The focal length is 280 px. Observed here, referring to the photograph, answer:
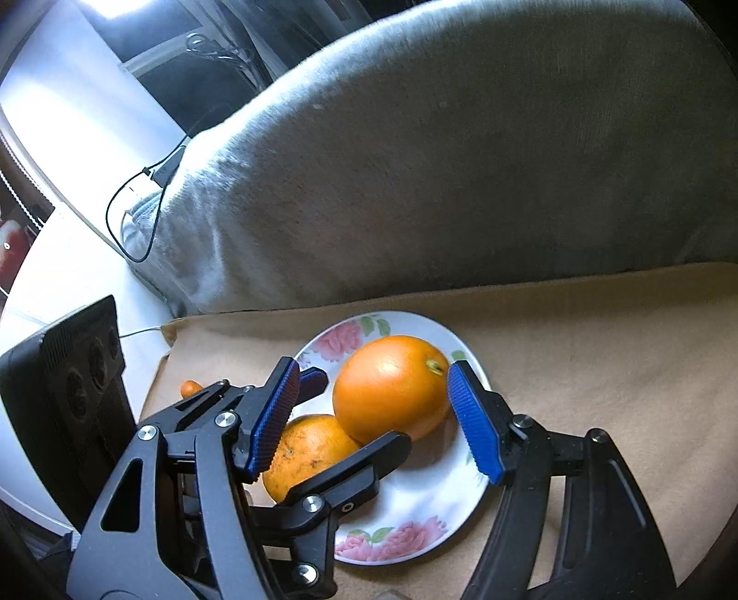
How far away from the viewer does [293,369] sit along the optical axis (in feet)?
0.357

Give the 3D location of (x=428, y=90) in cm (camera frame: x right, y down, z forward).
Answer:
(2.3, -8.2, 9.2)

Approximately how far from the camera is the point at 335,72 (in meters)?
0.096

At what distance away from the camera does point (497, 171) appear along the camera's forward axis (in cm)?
11.5

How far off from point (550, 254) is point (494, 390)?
0.091 metres

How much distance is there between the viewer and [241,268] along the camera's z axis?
22.6 centimetres

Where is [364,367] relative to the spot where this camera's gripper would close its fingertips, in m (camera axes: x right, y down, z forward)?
(-0.005, 0.003, 0.016)

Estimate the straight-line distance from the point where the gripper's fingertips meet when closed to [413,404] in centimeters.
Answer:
2.8

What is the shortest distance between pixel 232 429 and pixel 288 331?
22.7 cm

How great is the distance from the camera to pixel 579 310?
146 mm

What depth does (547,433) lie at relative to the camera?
65mm

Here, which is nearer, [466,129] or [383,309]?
[466,129]

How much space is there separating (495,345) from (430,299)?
5.9 cm

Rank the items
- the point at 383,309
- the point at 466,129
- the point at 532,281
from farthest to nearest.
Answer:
the point at 383,309
the point at 532,281
the point at 466,129

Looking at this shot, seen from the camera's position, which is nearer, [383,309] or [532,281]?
[532,281]

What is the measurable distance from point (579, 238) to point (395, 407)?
0.140 meters

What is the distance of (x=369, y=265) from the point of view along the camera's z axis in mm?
196

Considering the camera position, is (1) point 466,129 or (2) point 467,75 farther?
(1) point 466,129

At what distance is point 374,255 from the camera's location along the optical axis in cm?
18.7

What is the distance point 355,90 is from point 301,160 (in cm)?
5.0

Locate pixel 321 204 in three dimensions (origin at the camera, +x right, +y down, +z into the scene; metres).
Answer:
(-0.028, -0.051, 0.158)

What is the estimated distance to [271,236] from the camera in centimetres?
18.6

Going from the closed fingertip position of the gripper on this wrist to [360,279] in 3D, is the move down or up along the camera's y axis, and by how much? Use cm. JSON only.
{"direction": "up", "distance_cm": 4.6}

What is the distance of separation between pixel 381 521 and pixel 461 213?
0.626 feet

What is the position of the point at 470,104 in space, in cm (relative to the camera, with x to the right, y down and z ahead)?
(4.0, -7.6, 9.2)

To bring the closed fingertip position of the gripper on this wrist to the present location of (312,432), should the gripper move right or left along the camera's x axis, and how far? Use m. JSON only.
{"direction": "left", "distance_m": 0.036}

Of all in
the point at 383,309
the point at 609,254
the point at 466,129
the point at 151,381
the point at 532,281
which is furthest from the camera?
the point at 151,381
